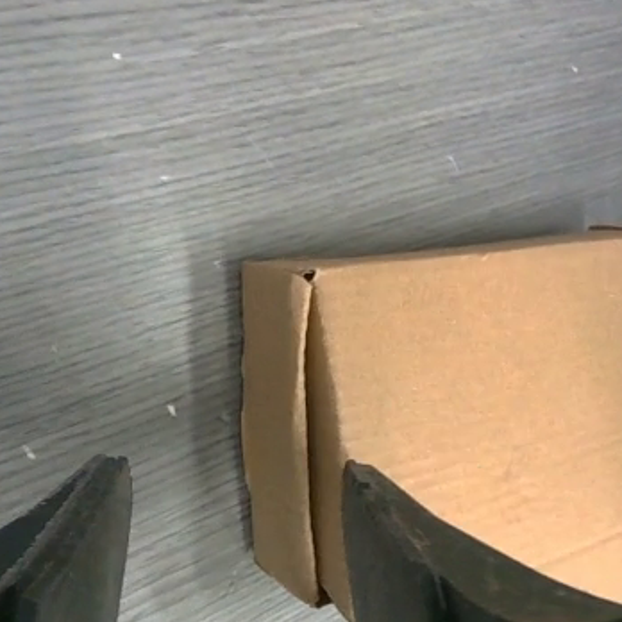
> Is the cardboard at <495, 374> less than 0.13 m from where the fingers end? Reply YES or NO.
YES.
